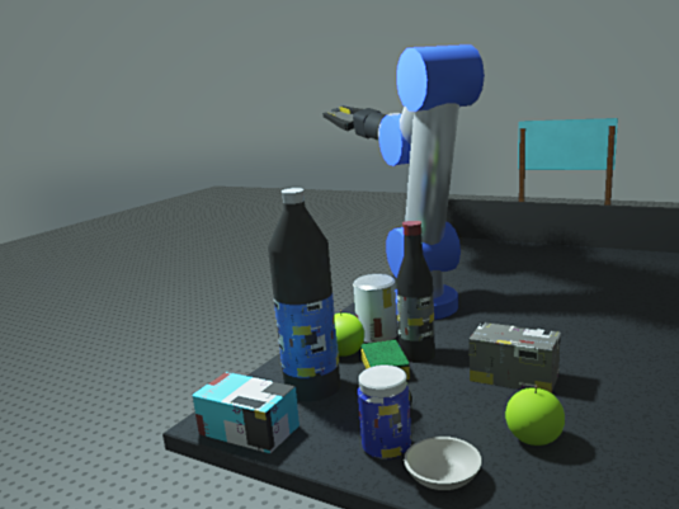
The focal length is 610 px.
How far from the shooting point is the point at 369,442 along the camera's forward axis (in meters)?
0.746

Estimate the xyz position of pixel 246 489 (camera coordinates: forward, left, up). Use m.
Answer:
(1.721, 0.264, -0.670)

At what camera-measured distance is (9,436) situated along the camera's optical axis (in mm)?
2114

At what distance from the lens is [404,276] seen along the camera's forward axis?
96.4 centimetres

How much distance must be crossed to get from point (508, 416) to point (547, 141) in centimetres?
222.5

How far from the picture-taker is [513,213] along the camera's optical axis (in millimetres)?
1617

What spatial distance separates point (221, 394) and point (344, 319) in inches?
10.78

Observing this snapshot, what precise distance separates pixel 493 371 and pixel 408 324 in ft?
0.517

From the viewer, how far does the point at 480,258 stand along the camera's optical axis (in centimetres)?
151.5

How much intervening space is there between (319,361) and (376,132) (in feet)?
2.004

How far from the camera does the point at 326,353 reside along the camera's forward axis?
0.893 meters

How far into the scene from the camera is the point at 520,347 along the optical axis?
33.99 inches

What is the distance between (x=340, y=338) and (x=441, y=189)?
1.058 feet

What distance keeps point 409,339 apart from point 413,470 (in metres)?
0.306

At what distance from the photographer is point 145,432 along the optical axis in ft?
6.765

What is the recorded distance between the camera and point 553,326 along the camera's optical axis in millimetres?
1086

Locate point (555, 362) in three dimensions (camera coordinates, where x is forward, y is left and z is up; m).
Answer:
(0.875, -0.317, -0.158)

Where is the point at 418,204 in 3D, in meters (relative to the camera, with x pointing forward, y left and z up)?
(1.101, -0.144, 0.090)
